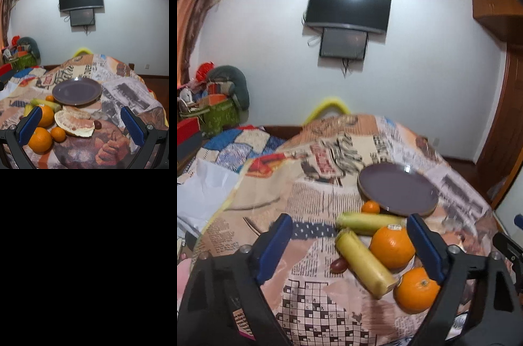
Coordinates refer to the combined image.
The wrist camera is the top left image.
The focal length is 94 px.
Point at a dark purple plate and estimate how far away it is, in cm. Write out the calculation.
Position in the image: (76, 92)
Opposite edges: (52, 94), (101, 88)
Span in the image = sqrt((101 - 52)^2 + (94 - 88)^2) = 49 px
Physical span: about 18.9 cm
Distance from the camera = focal length * physical span / span in the image = 94 * 18.9 / 49 = 36.3 cm
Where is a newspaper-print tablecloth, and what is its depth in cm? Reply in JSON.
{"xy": [129, 87], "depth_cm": 38.5}
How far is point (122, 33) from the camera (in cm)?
128.7
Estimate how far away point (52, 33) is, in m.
1.462
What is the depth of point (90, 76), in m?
0.534
